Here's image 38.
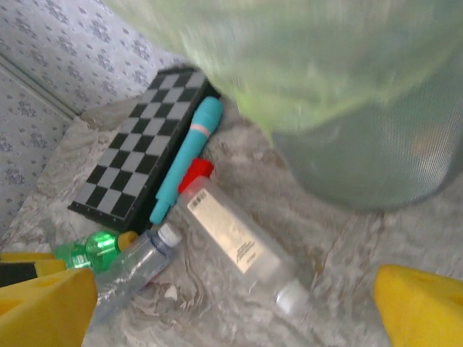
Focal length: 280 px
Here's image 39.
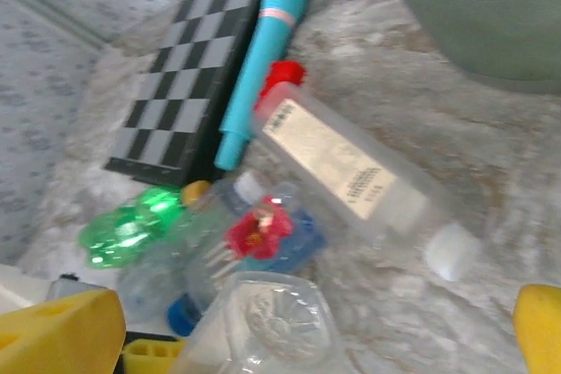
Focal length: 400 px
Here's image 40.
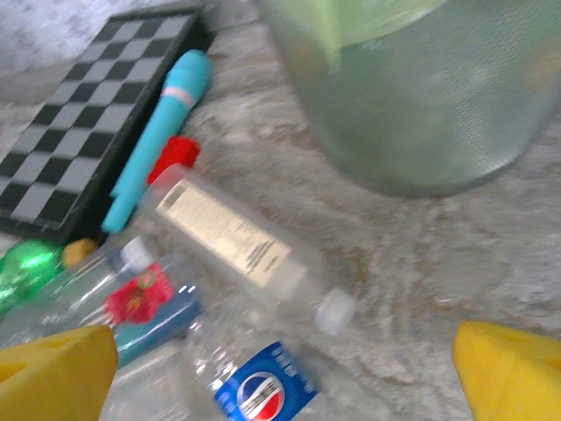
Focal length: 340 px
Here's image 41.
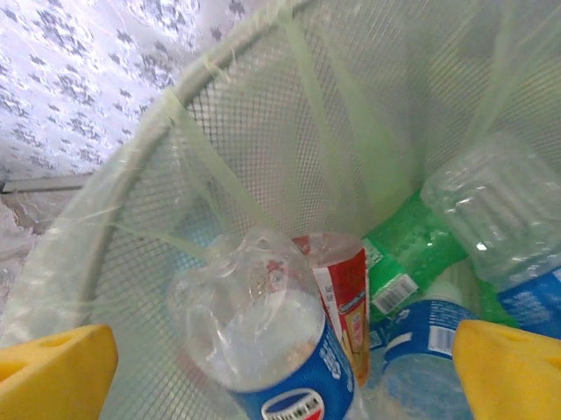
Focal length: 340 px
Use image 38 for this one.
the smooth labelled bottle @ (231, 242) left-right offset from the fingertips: left by 0.1 centimetres
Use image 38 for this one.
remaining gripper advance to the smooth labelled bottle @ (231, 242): 18.2 centimetres
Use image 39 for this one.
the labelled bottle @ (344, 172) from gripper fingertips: 17.0 centimetres
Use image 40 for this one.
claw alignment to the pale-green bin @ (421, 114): right by 7.9 centimetres, then up by 3.9 centimetres
